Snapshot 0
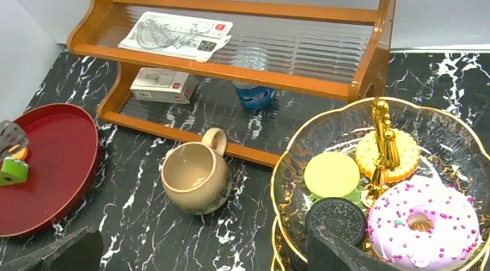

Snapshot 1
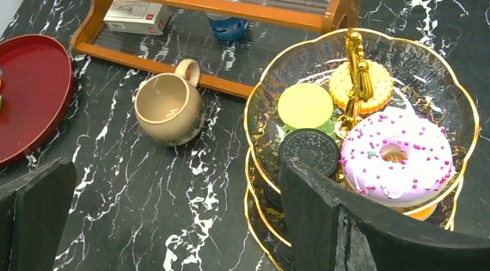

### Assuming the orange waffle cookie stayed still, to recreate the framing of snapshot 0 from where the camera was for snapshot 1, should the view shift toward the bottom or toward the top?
toward the top

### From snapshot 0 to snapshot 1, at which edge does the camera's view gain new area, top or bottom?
bottom

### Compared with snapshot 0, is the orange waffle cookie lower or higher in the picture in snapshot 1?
higher

